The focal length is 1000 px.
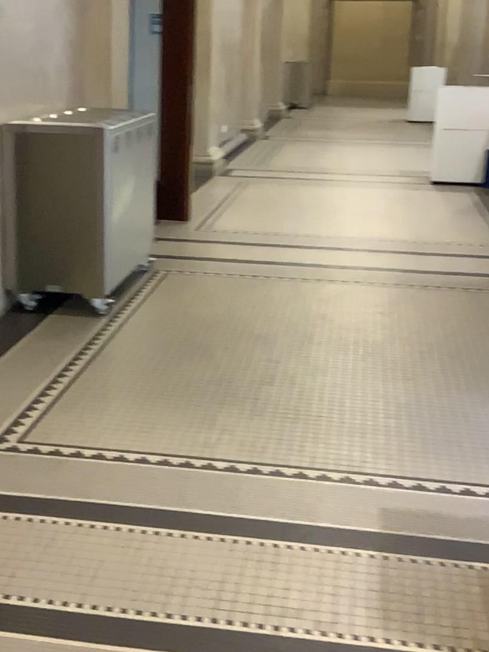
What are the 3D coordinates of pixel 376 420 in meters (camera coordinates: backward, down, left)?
(-3.95, 0.36, -0.51)

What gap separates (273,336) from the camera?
4.96 m

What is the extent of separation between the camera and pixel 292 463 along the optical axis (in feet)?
11.7

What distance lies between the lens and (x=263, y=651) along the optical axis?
250 cm

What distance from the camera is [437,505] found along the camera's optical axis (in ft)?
10.7

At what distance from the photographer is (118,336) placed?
491cm

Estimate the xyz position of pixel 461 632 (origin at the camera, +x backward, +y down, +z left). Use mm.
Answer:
(-2612, 761, -539)

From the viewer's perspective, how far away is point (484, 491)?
338 centimetres

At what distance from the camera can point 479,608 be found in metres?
2.71

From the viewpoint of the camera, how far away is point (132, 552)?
293 cm

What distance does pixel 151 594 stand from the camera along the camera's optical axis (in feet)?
8.87
